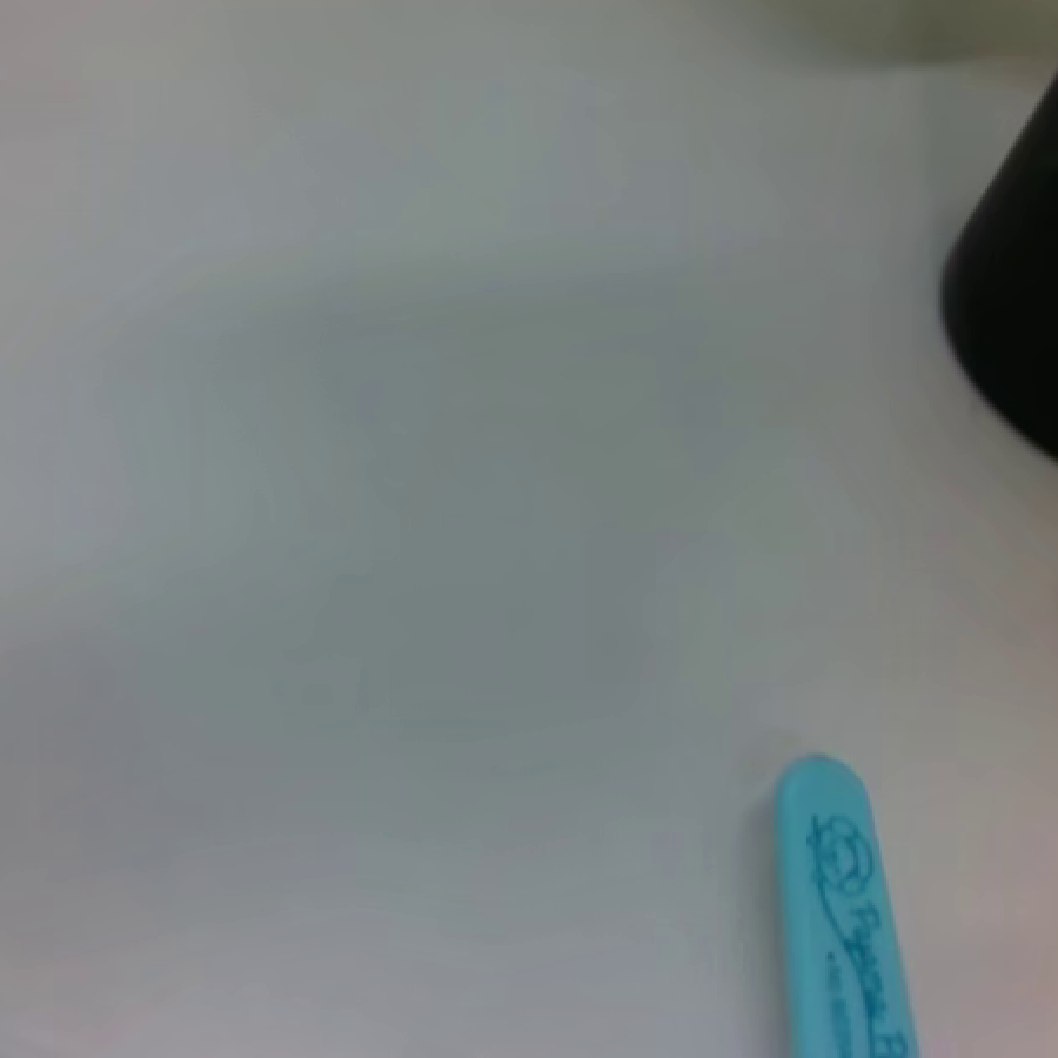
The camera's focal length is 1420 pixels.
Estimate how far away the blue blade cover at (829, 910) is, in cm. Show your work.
True size ≈ 1.5 cm
Opposite edges: (780, 916), (890, 903)
Apparent size = √((890 - 780)² + (916 - 903)²) = 111 px
Distance = focal length · true size / apparent size = 1420 · 1.5 / 111 = 19.2 cm
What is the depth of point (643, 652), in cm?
23.3
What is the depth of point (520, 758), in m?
0.22
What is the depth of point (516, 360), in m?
0.26
